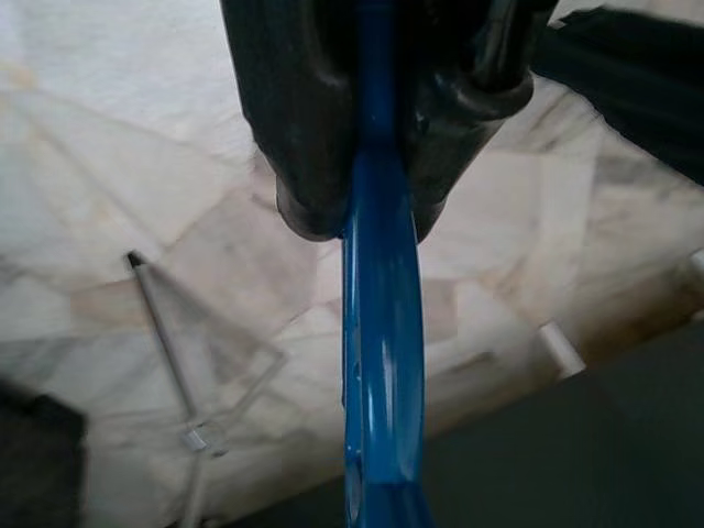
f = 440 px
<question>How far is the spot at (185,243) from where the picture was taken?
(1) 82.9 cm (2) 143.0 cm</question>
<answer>1</answer>
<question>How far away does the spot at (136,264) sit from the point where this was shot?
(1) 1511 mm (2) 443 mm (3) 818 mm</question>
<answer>3</answer>
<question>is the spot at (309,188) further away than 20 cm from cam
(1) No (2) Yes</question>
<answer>1</answer>
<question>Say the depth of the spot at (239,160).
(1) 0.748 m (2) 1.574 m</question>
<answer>1</answer>
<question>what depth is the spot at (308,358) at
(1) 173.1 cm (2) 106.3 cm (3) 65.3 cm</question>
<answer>2</answer>
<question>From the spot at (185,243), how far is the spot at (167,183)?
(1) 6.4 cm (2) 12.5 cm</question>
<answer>2</answer>
